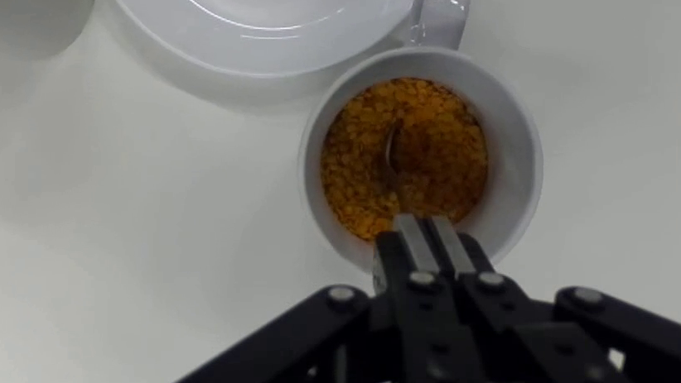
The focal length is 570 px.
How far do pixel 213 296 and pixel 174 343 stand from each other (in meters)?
0.035

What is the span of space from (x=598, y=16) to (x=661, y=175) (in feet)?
0.293

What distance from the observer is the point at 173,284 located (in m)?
0.311

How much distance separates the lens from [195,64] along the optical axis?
299 mm

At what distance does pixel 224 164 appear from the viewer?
305mm

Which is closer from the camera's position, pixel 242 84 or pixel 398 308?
pixel 398 308

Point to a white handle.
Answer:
(441, 11)

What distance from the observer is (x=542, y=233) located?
309mm

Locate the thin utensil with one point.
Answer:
(391, 150)

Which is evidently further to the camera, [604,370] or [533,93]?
[533,93]

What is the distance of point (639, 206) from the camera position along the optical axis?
1.010 feet

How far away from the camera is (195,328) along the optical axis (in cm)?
31.4

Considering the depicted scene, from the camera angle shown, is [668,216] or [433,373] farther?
[668,216]

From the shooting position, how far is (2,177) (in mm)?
306

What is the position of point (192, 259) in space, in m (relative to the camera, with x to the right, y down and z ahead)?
(-0.082, 0.038, 0.310)

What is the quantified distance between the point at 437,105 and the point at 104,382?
24.6 cm

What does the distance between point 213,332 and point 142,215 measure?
76 mm

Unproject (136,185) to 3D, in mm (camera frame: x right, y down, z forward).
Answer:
(-112, -3, 306)

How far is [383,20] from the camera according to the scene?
11.32 inches
